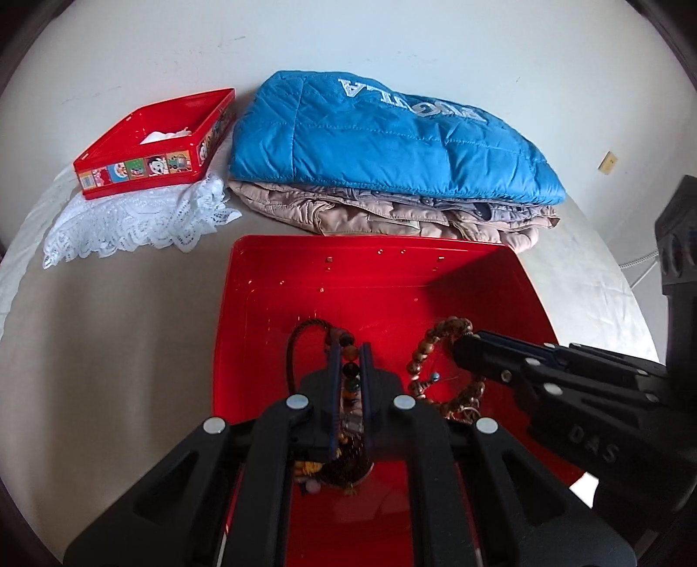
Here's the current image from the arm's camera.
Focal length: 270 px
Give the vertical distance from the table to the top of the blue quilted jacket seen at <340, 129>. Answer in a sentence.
Its top is 12.5 cm up.
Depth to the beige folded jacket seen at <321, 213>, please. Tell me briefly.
Approximately 28.2 cm.
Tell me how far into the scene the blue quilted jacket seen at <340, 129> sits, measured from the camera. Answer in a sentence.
The depth is 24.7 cm.
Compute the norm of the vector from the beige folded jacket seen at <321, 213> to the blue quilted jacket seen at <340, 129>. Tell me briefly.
Just about 9.5 cm.
